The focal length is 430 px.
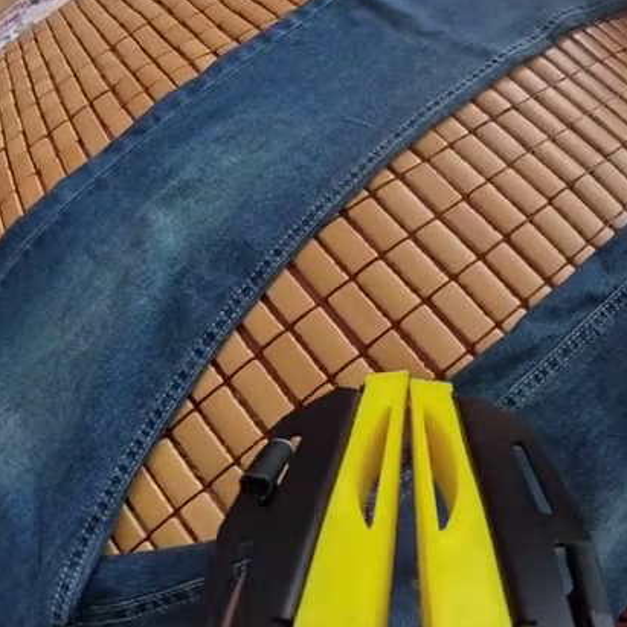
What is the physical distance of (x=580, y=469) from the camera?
0.253 metres

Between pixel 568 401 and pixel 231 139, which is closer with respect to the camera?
pixel 568 401

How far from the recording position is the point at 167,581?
0.269 meters

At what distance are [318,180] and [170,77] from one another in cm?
25.6

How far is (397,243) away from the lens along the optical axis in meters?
0.347

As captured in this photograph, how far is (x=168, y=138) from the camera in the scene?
42.4 cm

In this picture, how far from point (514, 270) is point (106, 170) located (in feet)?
1.347

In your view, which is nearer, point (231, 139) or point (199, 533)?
point (199, 533)

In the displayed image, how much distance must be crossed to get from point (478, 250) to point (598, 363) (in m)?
0.135

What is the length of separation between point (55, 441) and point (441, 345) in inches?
12.78

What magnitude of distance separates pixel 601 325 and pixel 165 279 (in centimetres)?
36.0

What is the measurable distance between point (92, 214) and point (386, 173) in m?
0.286

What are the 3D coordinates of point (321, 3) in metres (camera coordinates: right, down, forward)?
(-0.011, -0.391, 0.475)

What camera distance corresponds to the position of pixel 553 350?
0.291 metres

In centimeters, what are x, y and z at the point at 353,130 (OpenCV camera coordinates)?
(3.1, -17.4, 39.2)

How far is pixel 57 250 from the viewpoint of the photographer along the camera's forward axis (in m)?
0.393

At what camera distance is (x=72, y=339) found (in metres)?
0.355

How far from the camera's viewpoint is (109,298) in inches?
14.30

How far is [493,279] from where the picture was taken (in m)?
0.325

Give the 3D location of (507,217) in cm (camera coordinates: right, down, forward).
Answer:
(16.3, -8.8, 34.2)
